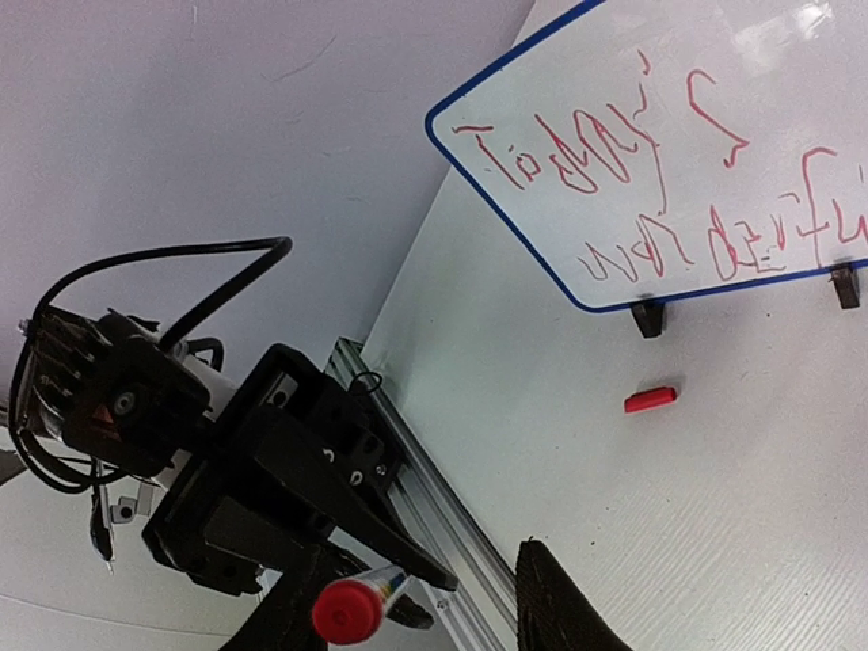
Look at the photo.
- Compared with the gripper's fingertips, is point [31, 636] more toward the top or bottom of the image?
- bottom
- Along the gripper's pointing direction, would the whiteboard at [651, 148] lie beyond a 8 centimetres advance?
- yes
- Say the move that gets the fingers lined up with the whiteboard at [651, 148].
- right 12.8 centimetres; up 7.7 centimetres
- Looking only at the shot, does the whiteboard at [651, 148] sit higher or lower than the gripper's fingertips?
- higher
